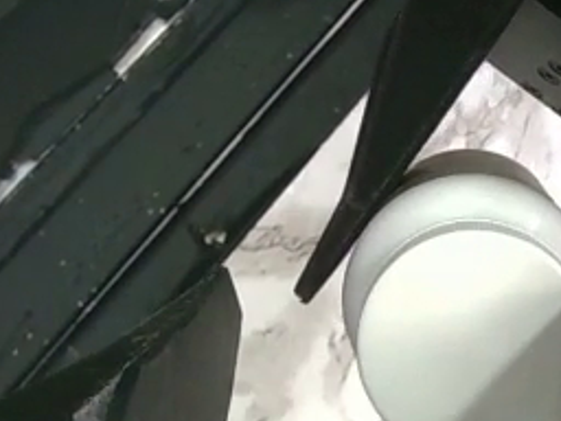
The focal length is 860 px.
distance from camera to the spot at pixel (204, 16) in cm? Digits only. 45.4
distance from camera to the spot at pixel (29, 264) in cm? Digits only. 42.7
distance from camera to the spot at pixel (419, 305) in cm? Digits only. 14.0
